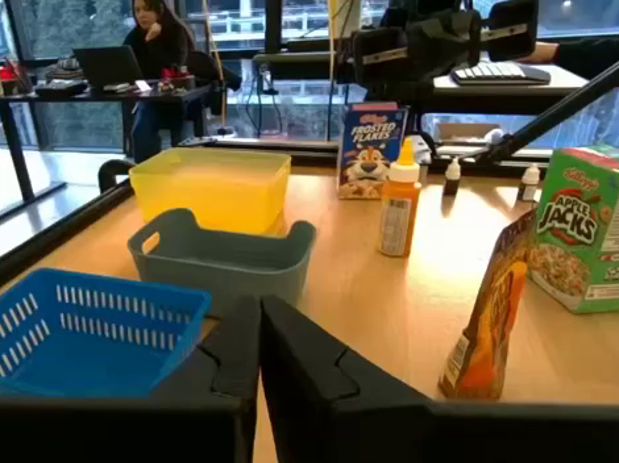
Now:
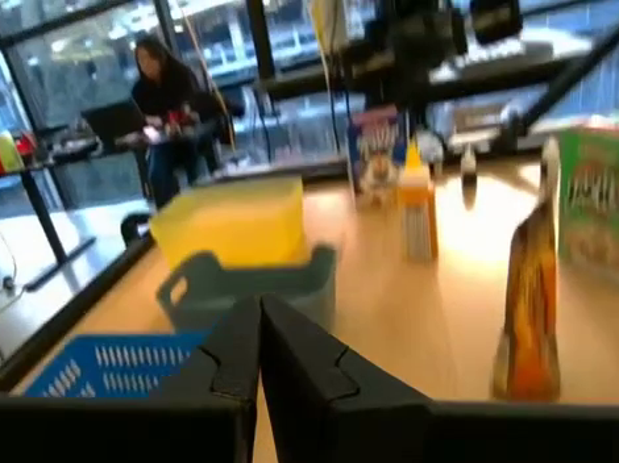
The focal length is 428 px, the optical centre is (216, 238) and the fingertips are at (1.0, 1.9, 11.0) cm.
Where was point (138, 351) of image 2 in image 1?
[102, 296]
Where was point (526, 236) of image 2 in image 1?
[503, 249]
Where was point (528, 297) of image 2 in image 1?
[494, 306]
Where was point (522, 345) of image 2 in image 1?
[479, 348]
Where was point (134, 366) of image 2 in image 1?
[96, 308]
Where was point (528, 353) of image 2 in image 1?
[483, 355]
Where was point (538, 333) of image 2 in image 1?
[495, 339]
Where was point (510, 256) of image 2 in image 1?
[488, 266]
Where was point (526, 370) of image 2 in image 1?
[477, 370]
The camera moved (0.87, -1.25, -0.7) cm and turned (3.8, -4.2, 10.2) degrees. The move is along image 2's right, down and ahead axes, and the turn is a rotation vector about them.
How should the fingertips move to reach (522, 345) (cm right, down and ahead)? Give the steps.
Match in image 1: (479, 348)
Lens distortion: small
Corrected for the turn = (479, 348) rotated by (-3.8, 4.2, -10.2) degrees = (548, 330)
Disparity in x = 548 - 522 = 26 px
Pixels from centre = 548 - 216 = 332 px
Depth = (focal length · move right - pixels from centre · move ahead) / disparity = (428 · 0.87 - 332 · (-0.7)) / 26 = (372.36 - (-232.4)) / 26 = 604.76 / 26 = 23.3 cm
Right of the camera ≈ 16.9 cm
Down from the camera ≈ 5.9 cm
Offset = (right, down, depth) - fingertips = (16.9, 5.9, 23.3) - (1.0, 1.9, 11.0) = (15.9, 4.0, 12.3) cm
Between the fingers? no
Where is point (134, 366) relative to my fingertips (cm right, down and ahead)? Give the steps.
Match in image 1: (96, 308)
Lens distortion: small
Corrected for the turn = (96, 308) rotated by (-3.8, 4.2, -10.2) degrees = (144, 353)
Disparity in y = 353 - 366 = -13 px
Pixels from centre = 353 - 238 = 115 px
Depth = (focal length · move down - pixels from centre · move ahead) / disparity = (428 · (-1.25) - 115 · (-0.7)) / (-13) = (-535 - (-80.5)) / (-13) = -454.5 / (-13) = 35.0 cm
Right of the camera = (x - centre x) · depth / focal length = (134 - 216) · 35.0 / 428 = -6.7 cm
Down from the camera = (y - centre y) · depth / focal length = (366 - 238) · 35.0 / 428 = 10.5 cm
Offset = (right, down, depth) - fingertips = (-6.7, 10.5, 35.0) - (1.0, 1.9, 11.0) = (-7.7, 8.6, 24.0) cm
Between the fingers? no
